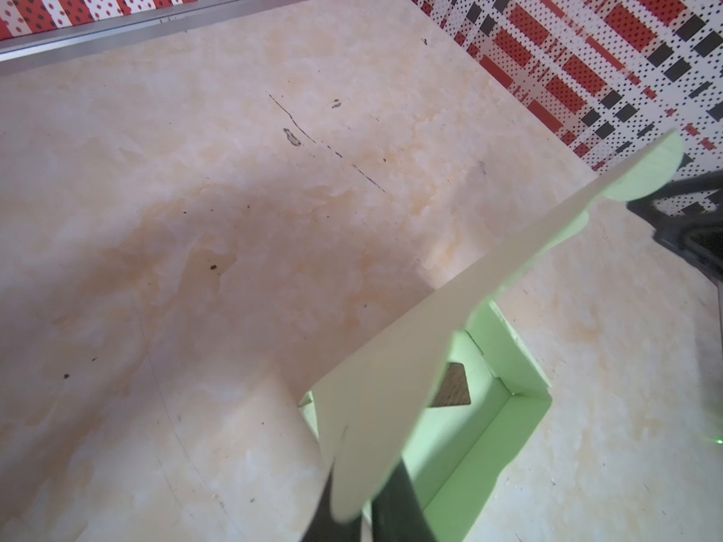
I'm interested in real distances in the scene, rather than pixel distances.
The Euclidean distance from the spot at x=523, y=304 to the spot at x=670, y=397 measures 20.2 centimetres.
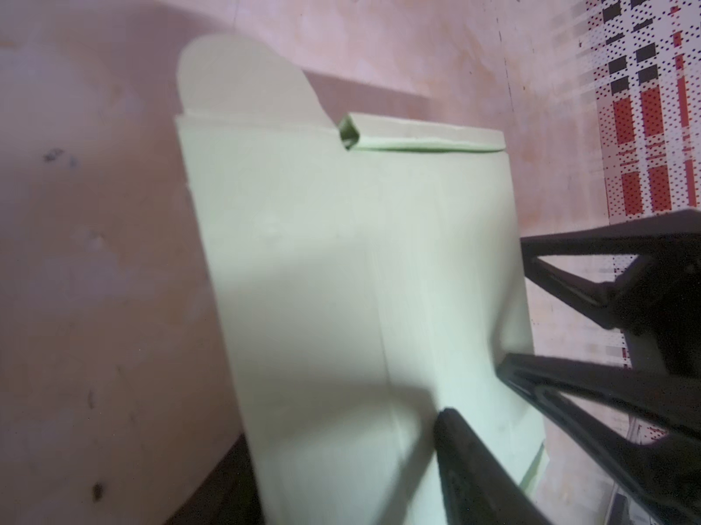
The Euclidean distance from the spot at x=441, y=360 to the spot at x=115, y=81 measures 12.0 centimetres.
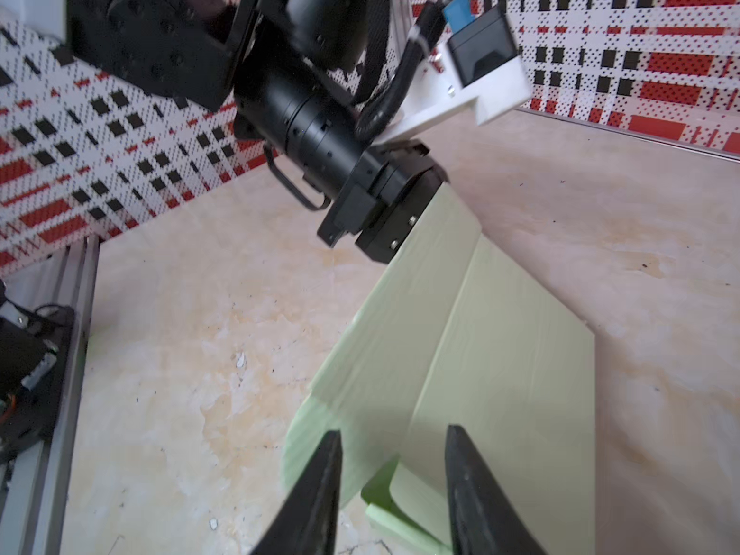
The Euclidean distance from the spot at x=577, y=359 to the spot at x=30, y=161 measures 77.7 centimetres.
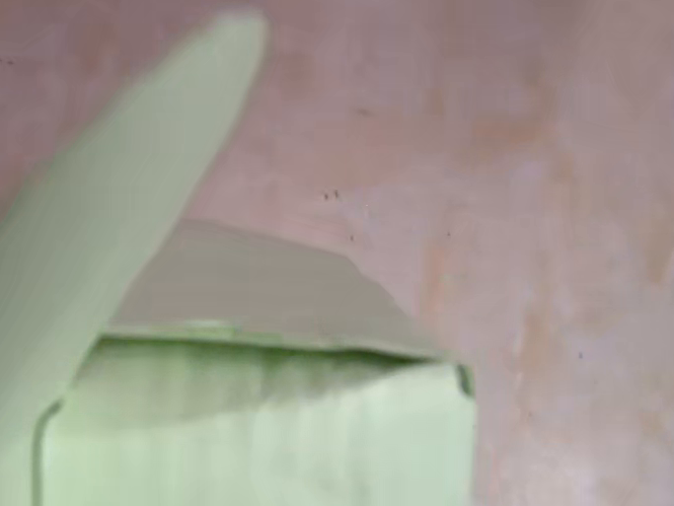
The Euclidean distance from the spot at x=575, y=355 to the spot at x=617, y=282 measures 4.5 centimetres.
